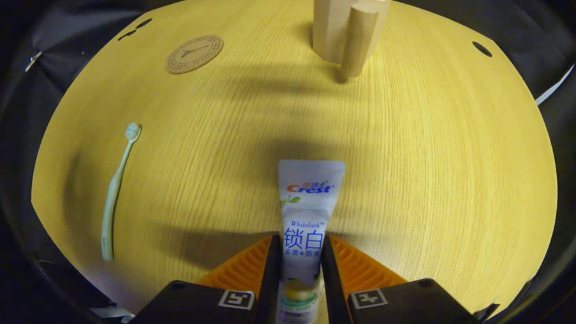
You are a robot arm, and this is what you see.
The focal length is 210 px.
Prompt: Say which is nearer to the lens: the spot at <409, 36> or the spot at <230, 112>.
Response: the spot at <230, 112>

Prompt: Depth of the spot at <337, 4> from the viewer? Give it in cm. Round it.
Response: 13 cm

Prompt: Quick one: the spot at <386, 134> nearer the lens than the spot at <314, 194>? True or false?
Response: false

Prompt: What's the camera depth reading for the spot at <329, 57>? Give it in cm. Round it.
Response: 20 cm

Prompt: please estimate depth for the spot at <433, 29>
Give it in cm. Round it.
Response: 24 cm

